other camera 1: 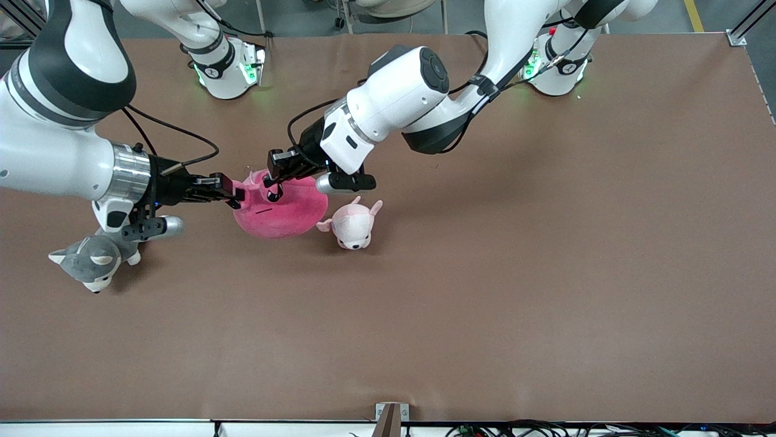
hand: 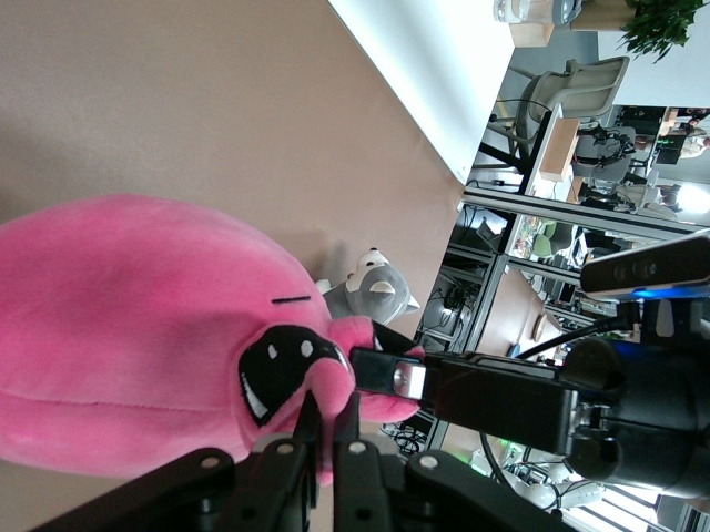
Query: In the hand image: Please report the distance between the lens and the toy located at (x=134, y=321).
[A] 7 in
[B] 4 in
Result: A
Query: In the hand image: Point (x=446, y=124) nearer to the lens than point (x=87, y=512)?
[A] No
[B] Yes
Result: A
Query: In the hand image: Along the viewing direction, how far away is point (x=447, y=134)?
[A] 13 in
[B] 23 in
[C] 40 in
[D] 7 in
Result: C
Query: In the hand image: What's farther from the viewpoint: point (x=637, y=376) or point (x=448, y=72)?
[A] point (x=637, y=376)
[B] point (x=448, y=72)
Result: B
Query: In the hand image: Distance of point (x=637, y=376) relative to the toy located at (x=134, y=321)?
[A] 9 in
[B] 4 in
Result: A
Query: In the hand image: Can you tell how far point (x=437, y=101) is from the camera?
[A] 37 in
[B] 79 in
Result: A
